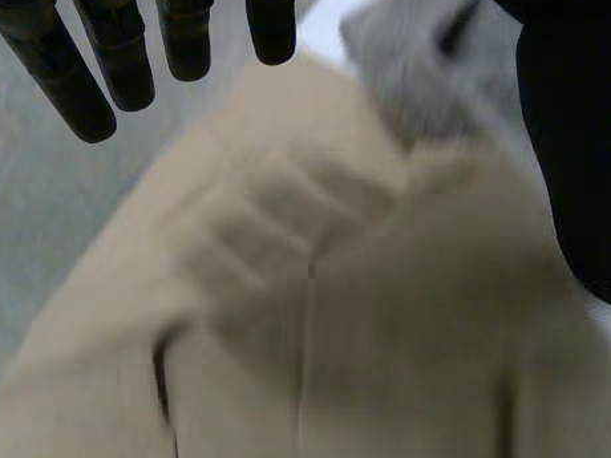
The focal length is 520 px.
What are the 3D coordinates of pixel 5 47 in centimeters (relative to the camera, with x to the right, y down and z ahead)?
(-24.3, -14.8, 42.2)

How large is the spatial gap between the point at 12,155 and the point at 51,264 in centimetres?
10.3

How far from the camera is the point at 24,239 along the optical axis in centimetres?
46.0

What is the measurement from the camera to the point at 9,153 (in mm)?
440

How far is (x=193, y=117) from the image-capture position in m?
0.509

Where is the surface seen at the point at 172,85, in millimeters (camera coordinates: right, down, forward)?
(-125, -134, 491)

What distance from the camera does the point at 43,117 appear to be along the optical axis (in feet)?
1.465

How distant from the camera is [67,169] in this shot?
465mm

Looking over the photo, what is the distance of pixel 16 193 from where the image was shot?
44.9 centimetres

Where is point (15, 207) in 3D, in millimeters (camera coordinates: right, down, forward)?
(-256, -19, 451)

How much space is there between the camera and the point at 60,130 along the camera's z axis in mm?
455

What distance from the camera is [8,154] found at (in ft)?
1.442

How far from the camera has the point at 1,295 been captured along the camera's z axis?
0.459 metres
